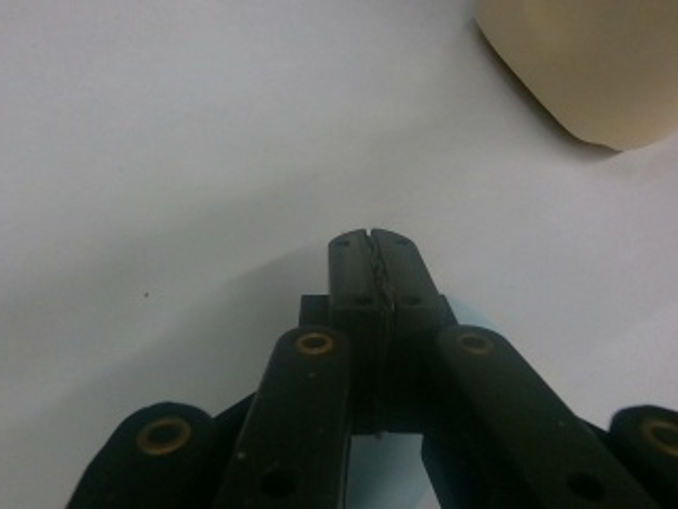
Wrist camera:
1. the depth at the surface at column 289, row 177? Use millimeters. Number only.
146
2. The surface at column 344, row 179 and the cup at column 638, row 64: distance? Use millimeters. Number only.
85
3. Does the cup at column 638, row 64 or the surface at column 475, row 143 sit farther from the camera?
surface at column 475, row 143
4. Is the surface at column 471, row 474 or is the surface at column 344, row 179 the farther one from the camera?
surface at column 344, row 179
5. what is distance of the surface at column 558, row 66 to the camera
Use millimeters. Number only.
141
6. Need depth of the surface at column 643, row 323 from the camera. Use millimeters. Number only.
137
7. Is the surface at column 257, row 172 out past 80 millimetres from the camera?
yes
